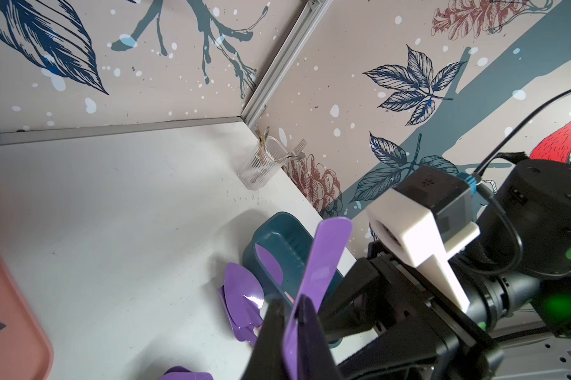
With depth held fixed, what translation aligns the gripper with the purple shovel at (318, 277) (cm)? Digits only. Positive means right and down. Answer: (1.2, -1.3)
